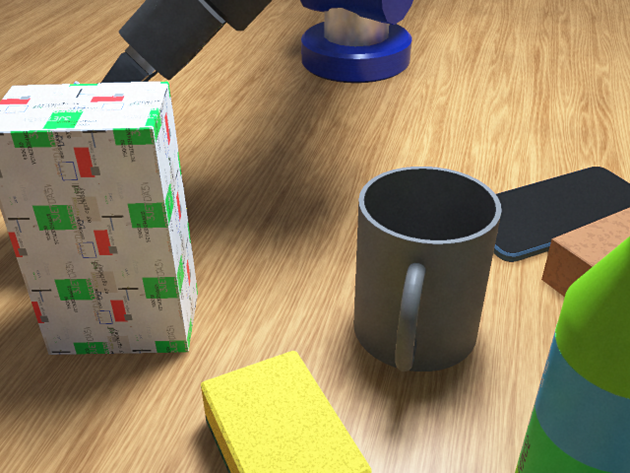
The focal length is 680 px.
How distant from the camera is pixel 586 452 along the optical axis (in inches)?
12.00

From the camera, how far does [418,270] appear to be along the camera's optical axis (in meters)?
0.378

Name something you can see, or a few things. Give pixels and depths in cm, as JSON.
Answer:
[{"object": "phone", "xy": [557, 209], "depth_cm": 56.9}, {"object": "box", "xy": [95, 214], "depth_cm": 38.0}, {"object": "mug", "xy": [432, 263], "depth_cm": 38.4}]

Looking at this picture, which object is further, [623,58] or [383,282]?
[623,58]

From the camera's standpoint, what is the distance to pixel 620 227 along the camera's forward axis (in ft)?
1.629

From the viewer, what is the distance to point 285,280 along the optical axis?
1.670 feet

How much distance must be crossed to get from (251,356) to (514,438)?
16.8 cm

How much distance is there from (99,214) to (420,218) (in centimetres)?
21.1

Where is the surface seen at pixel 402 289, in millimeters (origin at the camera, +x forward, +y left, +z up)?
(400, -51, -31)

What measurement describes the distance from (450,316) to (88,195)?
222 millimetres

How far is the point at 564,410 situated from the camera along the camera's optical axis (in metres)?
0.304

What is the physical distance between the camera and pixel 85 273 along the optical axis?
1.330 ft

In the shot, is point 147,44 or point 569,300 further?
point 147,44

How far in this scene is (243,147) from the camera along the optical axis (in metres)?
0.675

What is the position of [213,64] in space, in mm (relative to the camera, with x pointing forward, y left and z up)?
(847, 128, 216)

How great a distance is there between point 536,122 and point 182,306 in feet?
1.480

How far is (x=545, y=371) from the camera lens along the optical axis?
12.52 inches
